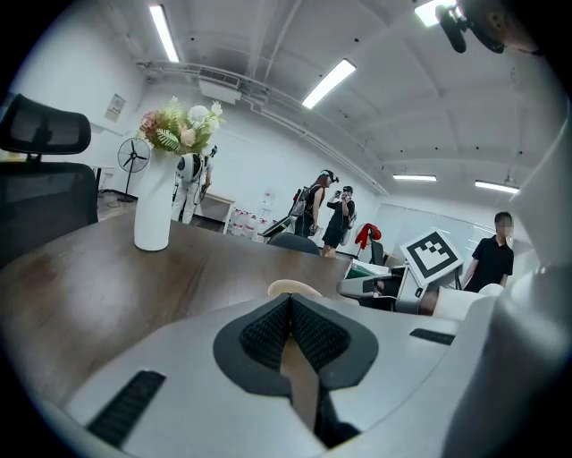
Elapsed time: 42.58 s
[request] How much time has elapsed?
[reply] 42.58 s
[request] How far is the surface at (x=217, y=191) from me, looking through this camera?
[reply] 9.2 ft
[request] Distance, the surface at (x=381, y=126) to the spot at (x=295, y=289)?
[reply] 13.5 ft
[request] How far away does the spot at (x=295, y=289) sit from the point where this was shot?
[reply] 0.9 ft
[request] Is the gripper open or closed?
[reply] closed
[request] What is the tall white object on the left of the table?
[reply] a vase
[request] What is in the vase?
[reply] flowers
